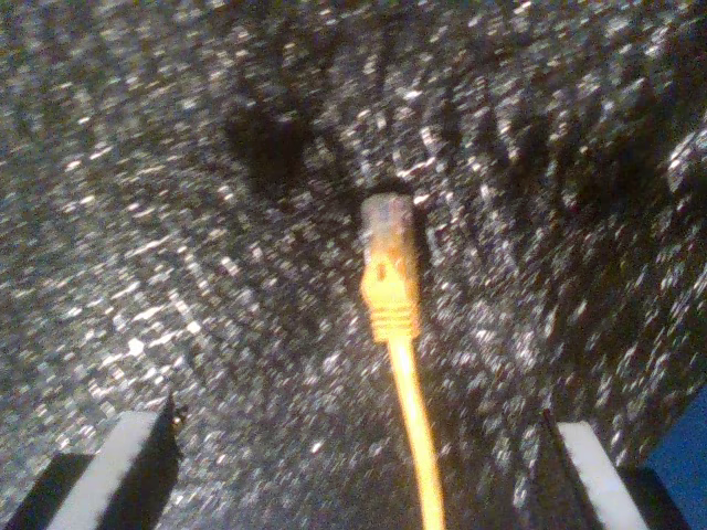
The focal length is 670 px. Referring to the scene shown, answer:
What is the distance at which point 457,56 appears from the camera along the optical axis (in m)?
0.156

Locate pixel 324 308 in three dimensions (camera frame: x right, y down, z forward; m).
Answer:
(-0.010, 0.013, 0.187)

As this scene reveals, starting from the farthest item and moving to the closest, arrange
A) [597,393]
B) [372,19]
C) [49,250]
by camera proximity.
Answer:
[597,393], [49,250], [372,19]

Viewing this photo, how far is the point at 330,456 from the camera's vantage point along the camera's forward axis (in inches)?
8.27

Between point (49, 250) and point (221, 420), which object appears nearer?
point (49, 250)

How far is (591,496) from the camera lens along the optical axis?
0.097m

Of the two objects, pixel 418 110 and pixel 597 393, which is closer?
pixel 418 110

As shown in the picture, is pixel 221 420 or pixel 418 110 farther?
pixel 221 420

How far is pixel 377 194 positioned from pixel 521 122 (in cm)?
3.9

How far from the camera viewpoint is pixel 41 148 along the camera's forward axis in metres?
0.164

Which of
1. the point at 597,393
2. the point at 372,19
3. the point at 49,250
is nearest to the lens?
the point at 372,19

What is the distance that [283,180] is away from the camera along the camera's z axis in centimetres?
17.0

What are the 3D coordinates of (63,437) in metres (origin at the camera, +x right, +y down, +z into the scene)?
(-0.089, 0.052, 0.203)

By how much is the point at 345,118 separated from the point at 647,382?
12.0cm

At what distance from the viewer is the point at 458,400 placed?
0.662 ft

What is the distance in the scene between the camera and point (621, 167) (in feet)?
0.555

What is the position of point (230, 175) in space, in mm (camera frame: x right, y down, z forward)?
(-33, -22, 169)

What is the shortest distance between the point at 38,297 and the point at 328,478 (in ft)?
0.334

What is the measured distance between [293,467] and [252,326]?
52 mm

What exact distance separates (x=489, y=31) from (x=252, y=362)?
0.359 feet

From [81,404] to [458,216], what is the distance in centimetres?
12.2

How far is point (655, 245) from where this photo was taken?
0.590 feet

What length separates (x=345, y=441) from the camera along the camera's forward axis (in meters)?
0.208
